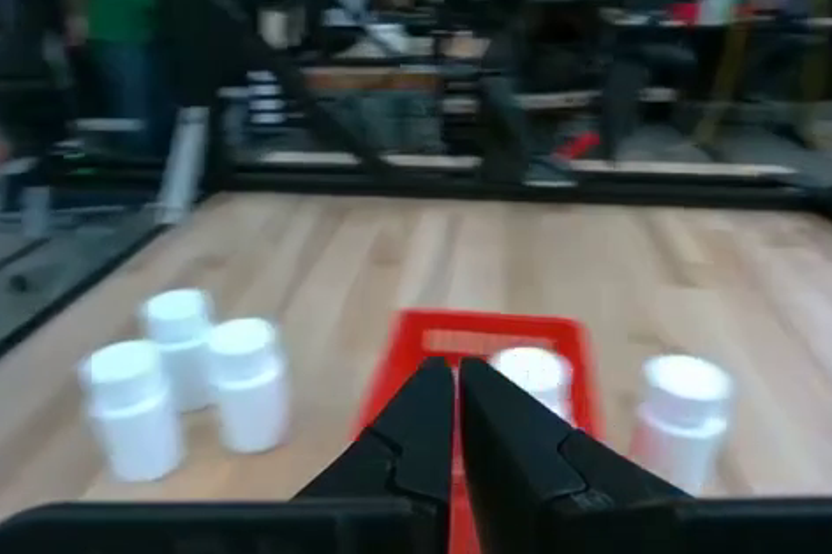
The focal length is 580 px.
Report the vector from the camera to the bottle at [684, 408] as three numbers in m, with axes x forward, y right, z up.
(0.270, 0.128, -0.057)
